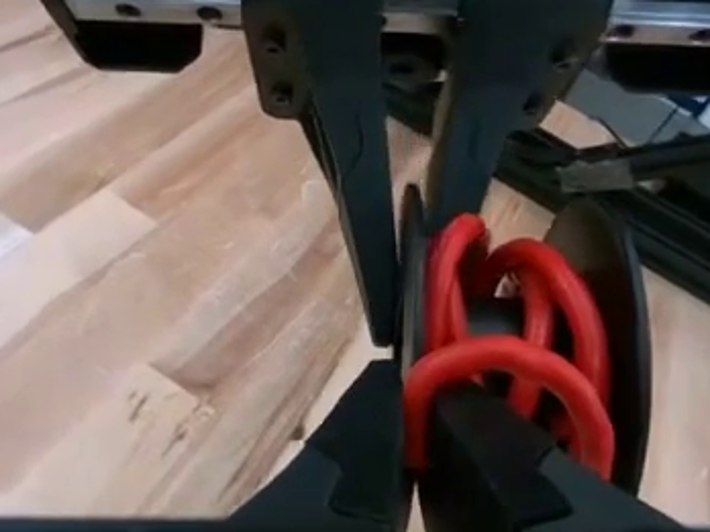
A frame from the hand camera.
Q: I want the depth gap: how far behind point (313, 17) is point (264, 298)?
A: 22.4 centimetres.
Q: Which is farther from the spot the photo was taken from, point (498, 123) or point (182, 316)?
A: Point (182, 316).
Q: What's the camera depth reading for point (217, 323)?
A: 33.9 centimetres.
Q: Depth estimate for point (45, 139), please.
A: 38.3 centimetres.
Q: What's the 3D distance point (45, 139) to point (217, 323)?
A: 15.9 centimetres.
